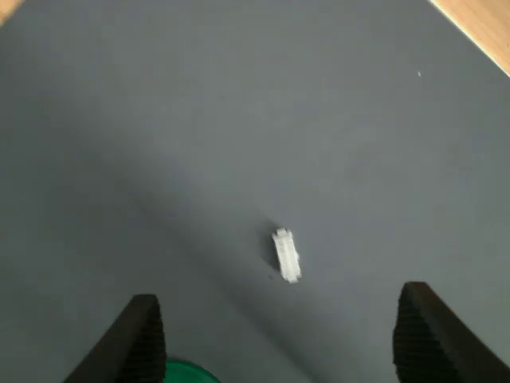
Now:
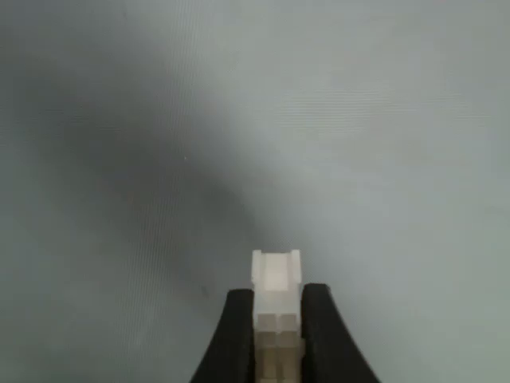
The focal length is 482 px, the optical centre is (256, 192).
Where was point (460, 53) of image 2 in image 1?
[411, 113]
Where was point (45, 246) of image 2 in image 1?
[169, 259]
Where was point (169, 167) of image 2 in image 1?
[240, 201]
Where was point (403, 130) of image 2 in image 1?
[383, 163]
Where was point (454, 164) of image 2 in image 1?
[422, 182]
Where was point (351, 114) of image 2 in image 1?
[348, 157]
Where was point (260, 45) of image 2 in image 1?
[287, 123]
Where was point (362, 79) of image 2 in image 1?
[351, 135]
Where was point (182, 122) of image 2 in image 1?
[246, 173]
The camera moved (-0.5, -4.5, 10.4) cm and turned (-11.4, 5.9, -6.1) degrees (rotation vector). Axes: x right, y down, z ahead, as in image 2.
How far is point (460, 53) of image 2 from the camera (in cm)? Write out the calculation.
Same point in image 1: (411, 113)
Lens distortion: small
With the camera's turn undone = (411, 113) rotated by (11.4, -5.9, 6.1) degrees = (377, 29)
Parallax in x = 377 - 460 = -83 px
Pixels from centre = 377 - 256 = 121 px
Depth = (focal length * move right - pixels from centre * move ahead) / parallax = (482 * (-0.5) - 121 * 10.4) / (-83) = (-241 - 1258.4) / (-83) = -1499.4 / (-83) = 18.1 cm
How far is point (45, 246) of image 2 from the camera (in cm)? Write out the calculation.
Same point in image 1: (169, 259)
Lens distortion: small
With the camera's turn undone = (169, 259) rotated by (11.4, -5.9, 6.1) degrees = (116, 151)
Parallax in y = 151 - 246 = -95 px
Pixels from centre = 151 - 192 = -41 px
Depth = (focal length * move down - pixels from centre * move ahead) / parallax = (482 * (-4.5) - (-41) * 10.4) / (-95) = (-2169 - (-426.4)) / (-95) = -1742.6 / (-95) = 18.3 cm
